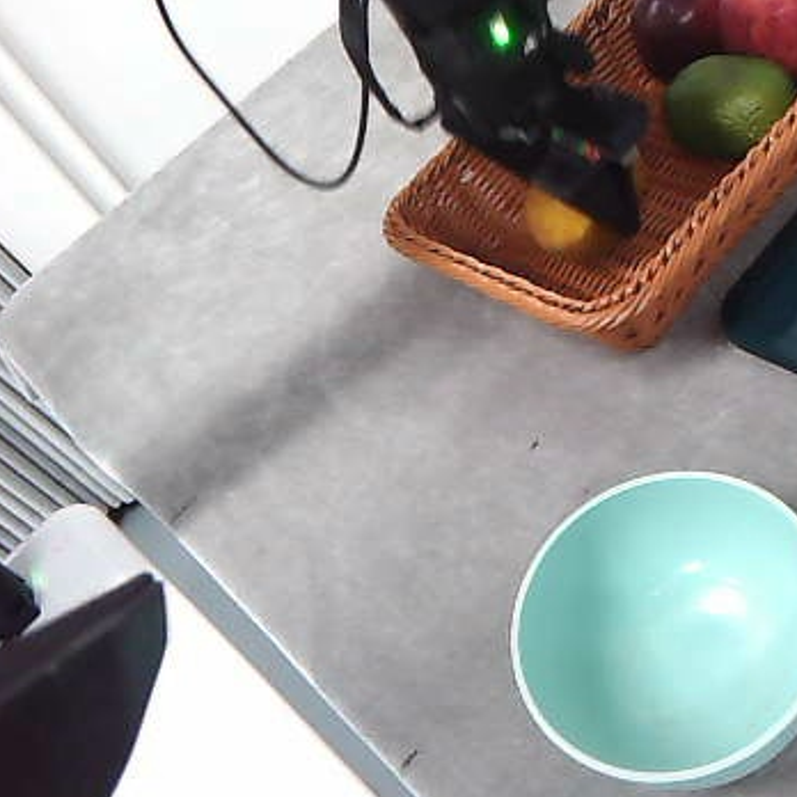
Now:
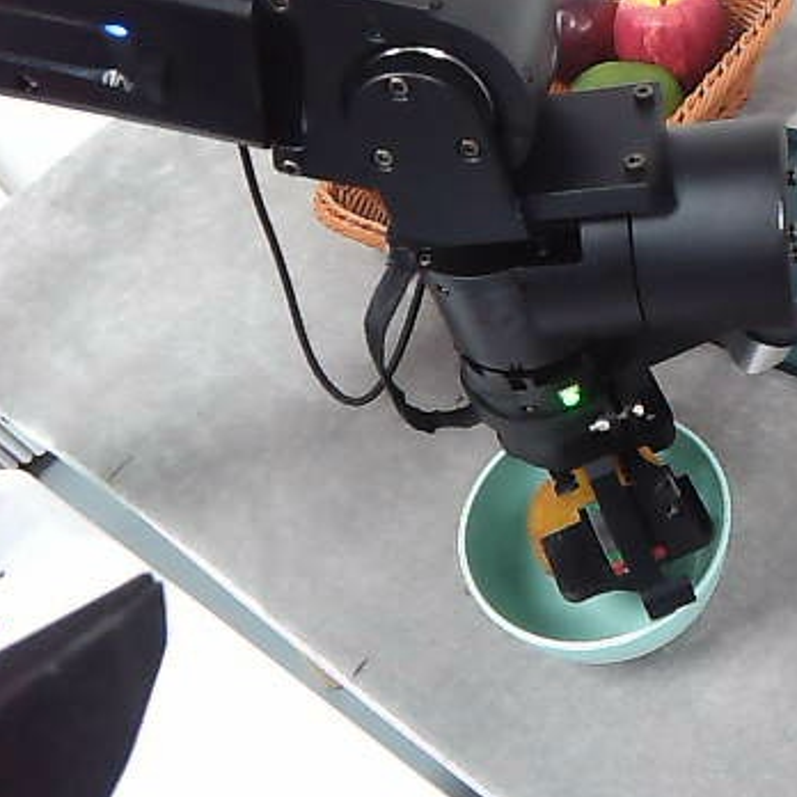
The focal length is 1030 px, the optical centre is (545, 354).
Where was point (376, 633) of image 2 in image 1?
[430, 718]
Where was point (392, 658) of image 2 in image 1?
[445, 750]
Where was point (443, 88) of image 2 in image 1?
moved
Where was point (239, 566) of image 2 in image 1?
[292, 628]
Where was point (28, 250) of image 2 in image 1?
[116, 270]
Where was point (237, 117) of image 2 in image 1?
moved
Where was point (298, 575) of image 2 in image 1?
[352, 643]
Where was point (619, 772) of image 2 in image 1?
out of view
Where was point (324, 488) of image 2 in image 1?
[385, 543]
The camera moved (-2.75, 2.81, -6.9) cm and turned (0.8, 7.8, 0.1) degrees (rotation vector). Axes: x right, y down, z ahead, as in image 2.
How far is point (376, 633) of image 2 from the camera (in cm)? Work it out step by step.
Same point in image 1: (430, 718)
Lens distortion: small
Corrected for the turn = (430, 718) rotated by (-0.8, -7.8, -0.1) degrees = (285, 744)
Parallax in y = 744 − 633 = 111 px
Pixels from centre = 744 − 354 = 390 px
Depth = (focal length × move down − pixels from centre × move ahead) / parallax = (1030 × 2.81 − 390 × (-6.9)) / 111 = (2894.3 − (-2691)) / 111 = 5585.3 / 111 = 50.3 cm
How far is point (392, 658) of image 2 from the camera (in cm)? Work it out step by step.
Same point in image 1: (445, 750)
Lens distortion: small
Corrected for the turn = (445, 750) rotated by (-0.8, -7.8, -0.1) degrees = (300, 776)
Parallax in y = 776 − 658 = 118 px
Pixels from centre = 776 − 354 = 422 px
Depth = (focal length × move down − pixels from centre × move ahead) / parallax = (1030 × 2.81 − 422 × (-6.9)) / 118 = (2894.3 − (-2911.8)) / 118 = 5806.1 / 118 = 49.2 cm
